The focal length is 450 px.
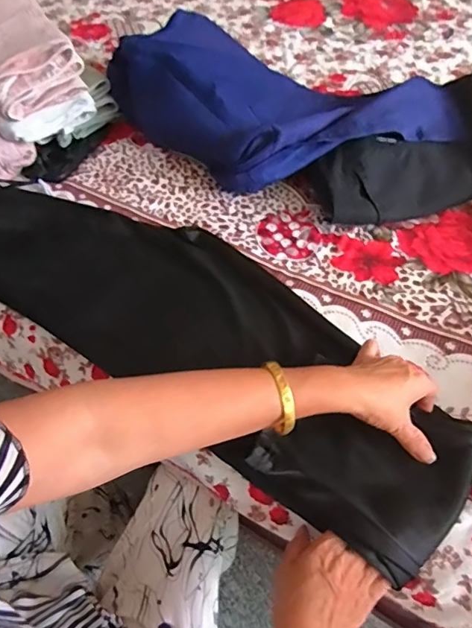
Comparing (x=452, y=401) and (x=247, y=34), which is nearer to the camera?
(x=452, y=401)

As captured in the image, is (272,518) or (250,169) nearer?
(272,518)

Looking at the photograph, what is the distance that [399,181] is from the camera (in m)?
0.63

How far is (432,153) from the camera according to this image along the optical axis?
661 mm

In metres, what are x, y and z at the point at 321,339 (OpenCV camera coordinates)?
(0.095, 0.030, 0.505)

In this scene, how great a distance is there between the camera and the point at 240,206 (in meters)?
0.65

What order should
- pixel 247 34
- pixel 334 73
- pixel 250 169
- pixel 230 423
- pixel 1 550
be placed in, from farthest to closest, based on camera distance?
1. pixel 247 34
2. pixel 334 73
3. pixel 250 169
4. pixel 1 550
5. pixel 230 423

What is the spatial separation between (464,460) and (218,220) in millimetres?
417

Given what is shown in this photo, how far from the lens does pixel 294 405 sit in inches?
13.82

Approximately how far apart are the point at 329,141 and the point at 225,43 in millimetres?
274

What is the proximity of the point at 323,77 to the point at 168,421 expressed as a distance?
2.477 ft

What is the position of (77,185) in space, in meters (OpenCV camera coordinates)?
(-0.237, -0.189, 0.677)

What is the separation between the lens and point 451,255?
58.9 cm

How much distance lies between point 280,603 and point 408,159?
1.890 feet

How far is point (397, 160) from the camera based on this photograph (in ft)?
2.13

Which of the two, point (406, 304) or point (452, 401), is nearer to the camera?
point (452, 401)

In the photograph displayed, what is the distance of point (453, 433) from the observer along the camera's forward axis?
0.42 metres

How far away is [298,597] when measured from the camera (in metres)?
0.34

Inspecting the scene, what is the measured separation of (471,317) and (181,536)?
40.7 cm

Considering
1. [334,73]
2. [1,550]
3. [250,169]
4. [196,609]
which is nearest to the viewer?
[196,609]

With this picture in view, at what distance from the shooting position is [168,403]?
0.30 meters

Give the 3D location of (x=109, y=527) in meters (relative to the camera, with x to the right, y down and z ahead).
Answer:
(-0.193, 0.326, 0.647)

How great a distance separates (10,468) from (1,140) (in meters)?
0.57
